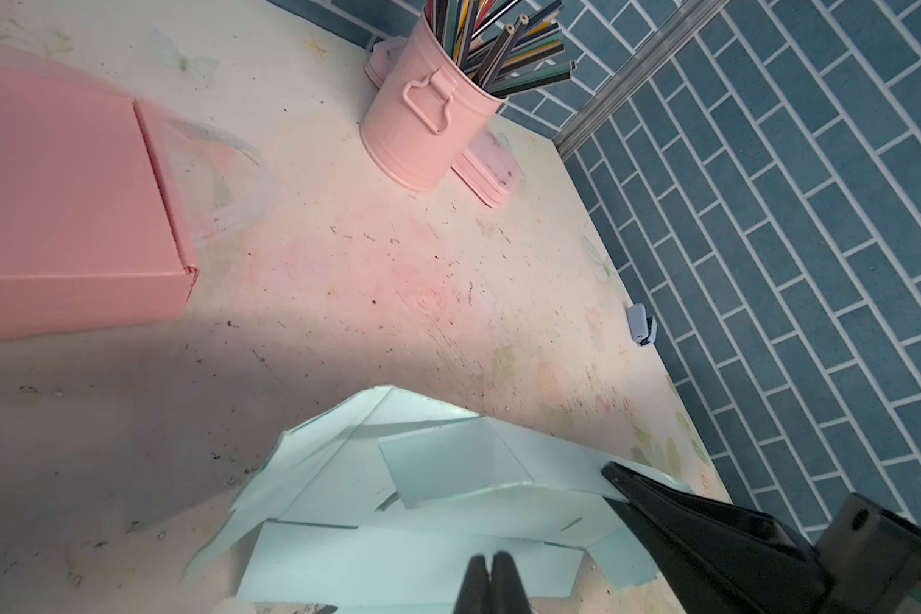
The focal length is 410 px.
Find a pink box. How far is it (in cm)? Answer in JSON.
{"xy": [54, 239], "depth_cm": 17.1}
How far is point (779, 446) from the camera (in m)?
0.633
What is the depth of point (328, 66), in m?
0.409
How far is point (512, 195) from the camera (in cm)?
56.0
